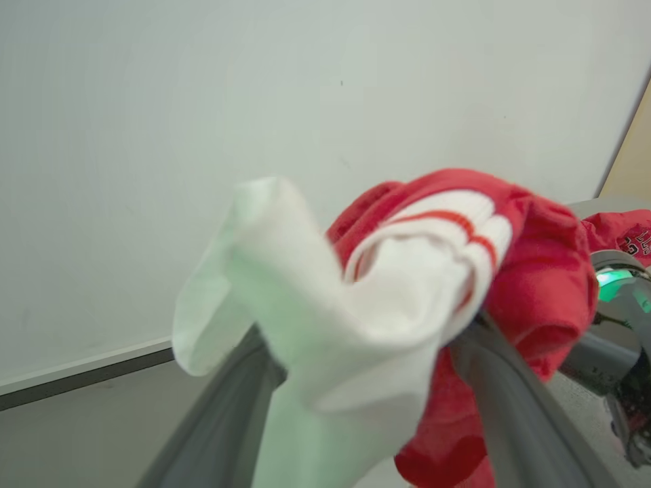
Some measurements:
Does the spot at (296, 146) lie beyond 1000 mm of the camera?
no

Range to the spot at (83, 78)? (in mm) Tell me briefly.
It's 520 mm away.

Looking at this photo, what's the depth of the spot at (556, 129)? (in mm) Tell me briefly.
Around 1077 mm.

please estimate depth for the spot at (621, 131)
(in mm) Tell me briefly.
1295 mm.

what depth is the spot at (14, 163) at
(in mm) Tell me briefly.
526 mm.

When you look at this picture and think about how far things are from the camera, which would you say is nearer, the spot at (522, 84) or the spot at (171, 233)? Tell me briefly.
The nearer one is the spot at (171, 233).

